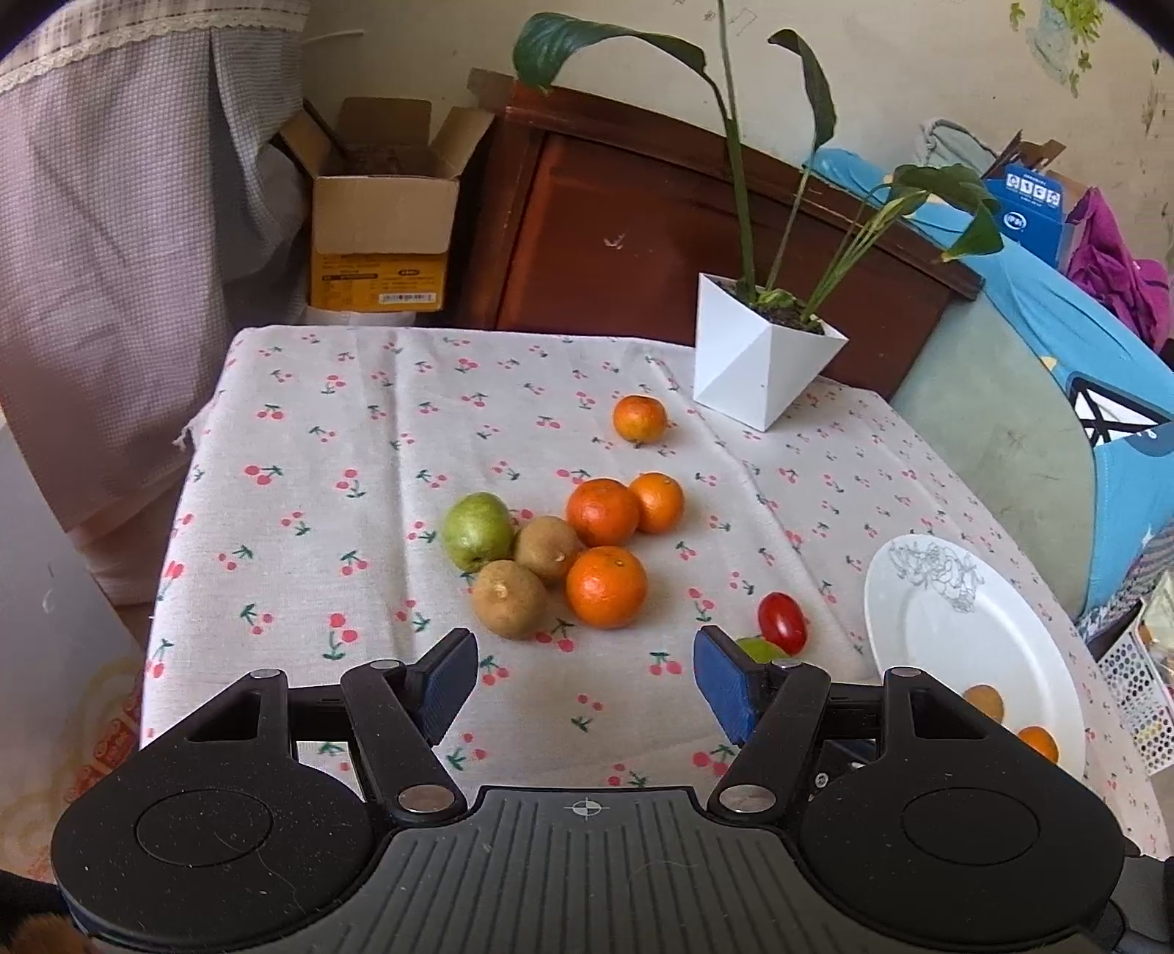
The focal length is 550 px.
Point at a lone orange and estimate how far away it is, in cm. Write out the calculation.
Pixel: (640, 420)
Endpoints: (612, 420), (669, 420)
Size in pixels = 669 - 612 = 57 px
Real size ≈ 3.3 cm
Depth = focal length · real size / size in pixels = 550 · 3.3 / 57 = 31.8 cm
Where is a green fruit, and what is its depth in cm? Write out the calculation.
Pixel: (478, 529)
Endpoints: (445, 548), (511, 515)
Size in pixels = √((511 - 445)² + (548 - 515)²) = 74 px
Real size ≈ 2.9 cm
Depth = focal length · real size / size in pixels = 550 · 2.9 / 74 = 21.6 cm
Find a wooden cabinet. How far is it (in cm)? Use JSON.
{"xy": [624, 219], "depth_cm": 33.5}
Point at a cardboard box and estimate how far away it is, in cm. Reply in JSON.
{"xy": [382, 219], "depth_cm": 39.2}
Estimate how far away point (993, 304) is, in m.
0.423
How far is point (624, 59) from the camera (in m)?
0.543
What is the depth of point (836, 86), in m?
0.593
